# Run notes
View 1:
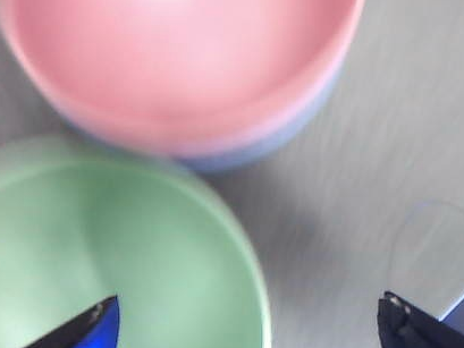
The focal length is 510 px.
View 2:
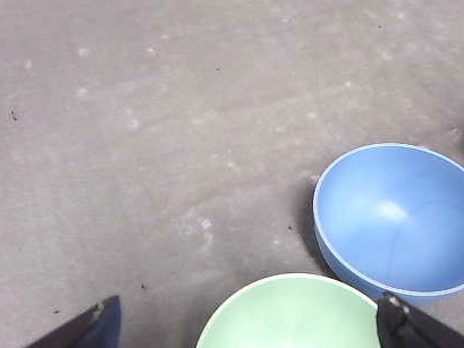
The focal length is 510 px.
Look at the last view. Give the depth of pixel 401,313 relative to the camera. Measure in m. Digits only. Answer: 0.113
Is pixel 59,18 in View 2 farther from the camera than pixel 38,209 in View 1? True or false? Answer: True.
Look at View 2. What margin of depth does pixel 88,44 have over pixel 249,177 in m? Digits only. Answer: 0.130
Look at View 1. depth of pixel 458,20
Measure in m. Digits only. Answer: 0.311
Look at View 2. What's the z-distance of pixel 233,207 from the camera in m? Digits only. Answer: 0.500
